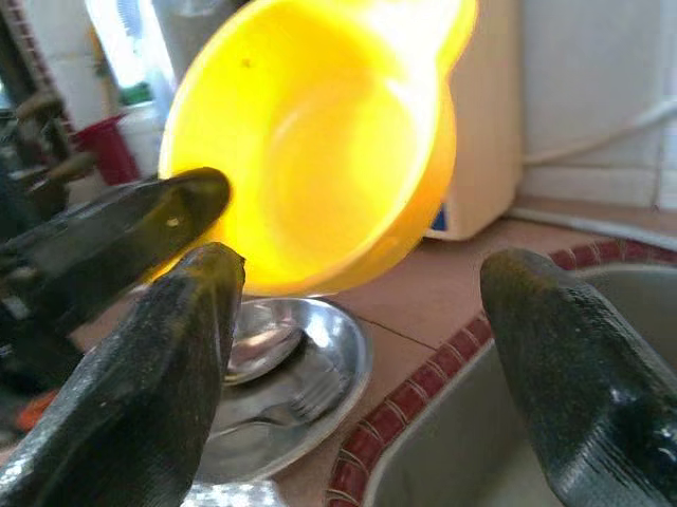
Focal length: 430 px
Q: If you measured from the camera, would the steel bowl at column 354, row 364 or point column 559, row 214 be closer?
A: The steel bowl at column 354, row 364.
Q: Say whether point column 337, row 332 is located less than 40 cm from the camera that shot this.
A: Yes.
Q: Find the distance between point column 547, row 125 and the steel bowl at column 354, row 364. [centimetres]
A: Roughly 32.6 cm.
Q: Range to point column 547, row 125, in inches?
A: Roughly 16.4 in.
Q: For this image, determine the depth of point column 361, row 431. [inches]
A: Roughly 9.0 in.
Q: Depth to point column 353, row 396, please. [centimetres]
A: Roughly 20.4 cm.
